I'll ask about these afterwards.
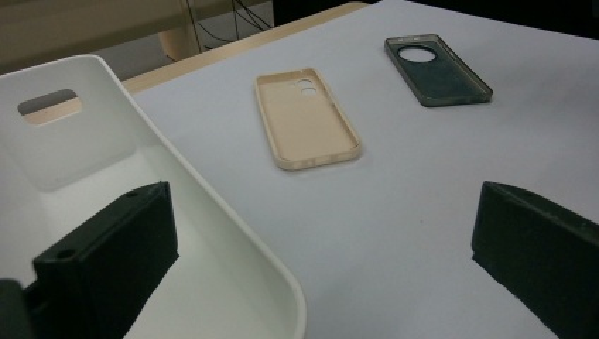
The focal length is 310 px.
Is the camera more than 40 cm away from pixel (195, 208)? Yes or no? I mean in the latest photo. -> No
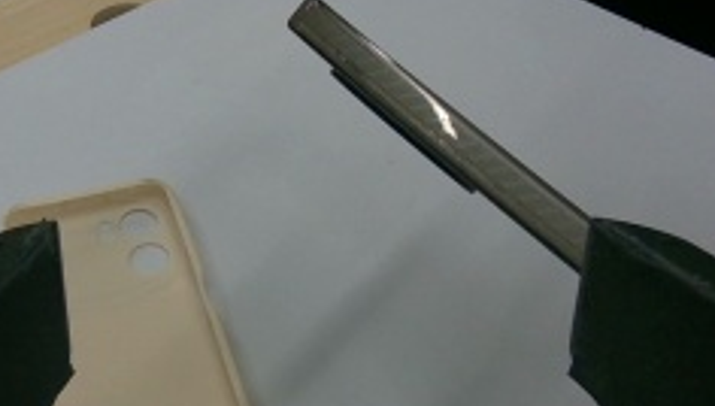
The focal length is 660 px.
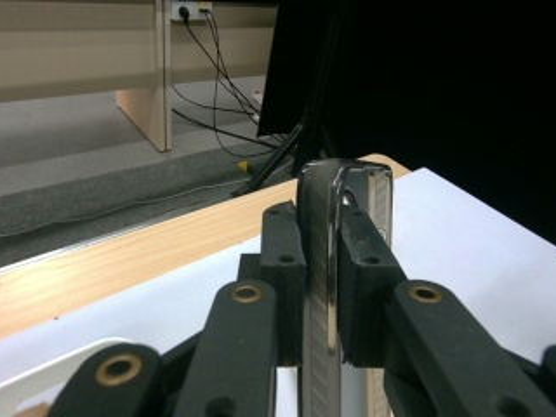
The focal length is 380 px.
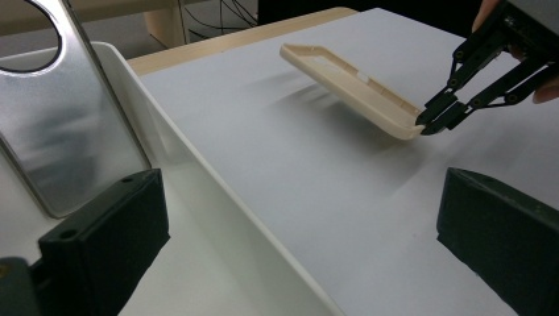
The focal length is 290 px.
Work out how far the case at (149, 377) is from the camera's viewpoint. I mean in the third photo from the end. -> 25 cm
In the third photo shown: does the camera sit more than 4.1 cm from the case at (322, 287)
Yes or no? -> Yes
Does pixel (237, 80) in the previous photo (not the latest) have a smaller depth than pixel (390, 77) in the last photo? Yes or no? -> No
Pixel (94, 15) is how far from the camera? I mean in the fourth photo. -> 138 cm
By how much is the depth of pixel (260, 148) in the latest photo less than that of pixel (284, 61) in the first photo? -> 15 cm
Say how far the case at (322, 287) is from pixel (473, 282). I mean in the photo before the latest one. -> 43 cm
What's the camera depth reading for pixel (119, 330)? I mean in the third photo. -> 34 cm
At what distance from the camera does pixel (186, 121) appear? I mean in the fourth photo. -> 31 cm
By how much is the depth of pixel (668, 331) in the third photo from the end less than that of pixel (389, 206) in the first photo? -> 16 cm
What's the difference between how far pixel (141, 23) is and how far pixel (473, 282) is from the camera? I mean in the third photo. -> 99 cm
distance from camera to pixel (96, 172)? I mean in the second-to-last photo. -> 165 cm
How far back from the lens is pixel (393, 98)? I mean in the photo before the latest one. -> 128 cm
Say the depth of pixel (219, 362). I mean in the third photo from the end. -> 26 cm
